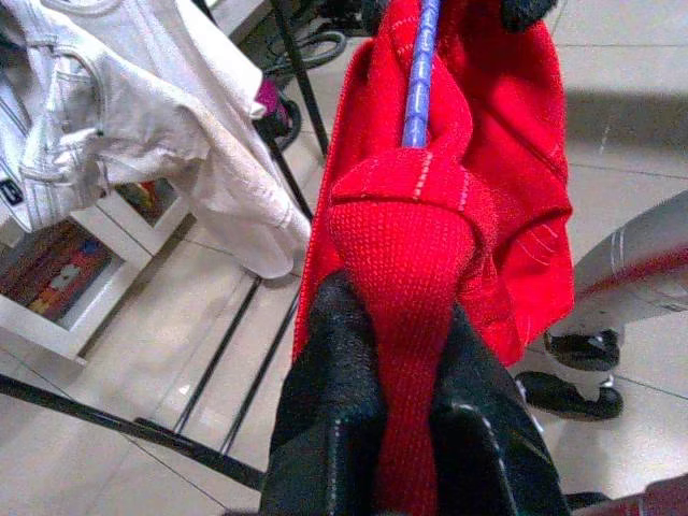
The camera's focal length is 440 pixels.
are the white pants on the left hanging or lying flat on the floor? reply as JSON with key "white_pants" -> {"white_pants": "hanging"}
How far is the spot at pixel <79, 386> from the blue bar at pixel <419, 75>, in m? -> Approx. 1.263 m.
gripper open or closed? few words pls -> closed on red fabric
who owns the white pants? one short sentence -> Can't tell who owns them from the photo.
